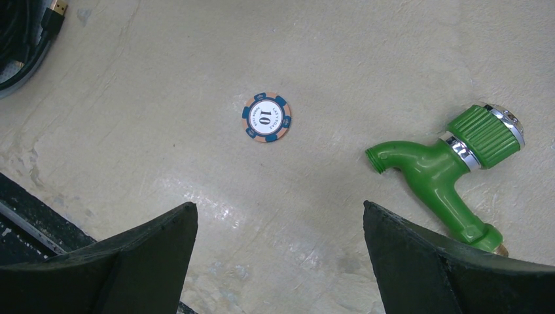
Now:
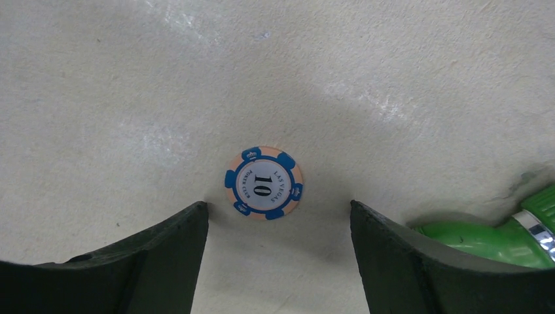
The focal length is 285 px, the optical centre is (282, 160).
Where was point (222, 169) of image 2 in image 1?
[241, 107]
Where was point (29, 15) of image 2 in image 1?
[159, 26]
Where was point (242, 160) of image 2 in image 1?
[254, 100]
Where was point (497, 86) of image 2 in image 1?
[416, 54]
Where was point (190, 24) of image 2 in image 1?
[235, 27]
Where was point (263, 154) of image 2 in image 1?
[267, 96]
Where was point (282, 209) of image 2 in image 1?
[276, 134]
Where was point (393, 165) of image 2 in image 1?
[351, 106]
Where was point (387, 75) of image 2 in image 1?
[344, 49]
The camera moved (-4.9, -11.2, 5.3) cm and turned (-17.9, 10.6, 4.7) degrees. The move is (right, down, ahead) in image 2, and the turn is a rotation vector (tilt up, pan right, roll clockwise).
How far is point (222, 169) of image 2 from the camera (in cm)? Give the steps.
In image 1: (241, 107)
Lens distortion: small
Corrected for the turn = (241, 107) rotated by (17.9, -10.6, -4.7) degrees = (167, 7)
Shift in y = 7 − 169 = -162 px
Pixels from centre = 7 − 160 = -153 px
Depth = (focal length × move down − pixels from centre × move ahead) ÷ shift = (285 × (-11.2) − (-153) × 5.3) ÷ (-162) = (-3192 − (-810.9)) ÷ (-162) = -2381.1 ÷ (-162) = 14.7 cm
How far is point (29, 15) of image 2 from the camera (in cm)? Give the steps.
In image 1: (159, 26)
Lens distortion: small
Corrected for the turn = (159, 26) rotated by (17.9, -10.6, -4.7) degrees = (27, -118)
Shift in y = -118 − 15 = -133 px
Pixels from centre = -118 − 160 = -278 px
Depth = (focal length × move down − pixels from centre × move ahead) ÷ shift = (285 × (-11.2) − (-278) × 5.3) ÷ (-133) = (-3192 − (-1473.4)) ÷ (-133) = -1718.6 ÷ (-133) = 12.9 cm
